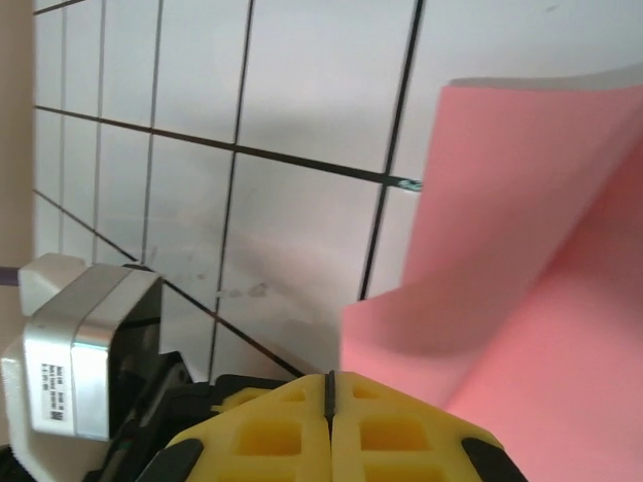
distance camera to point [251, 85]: 210 mm
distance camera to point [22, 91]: 489 mm
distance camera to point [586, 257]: 115 mm
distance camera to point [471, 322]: 139 mm
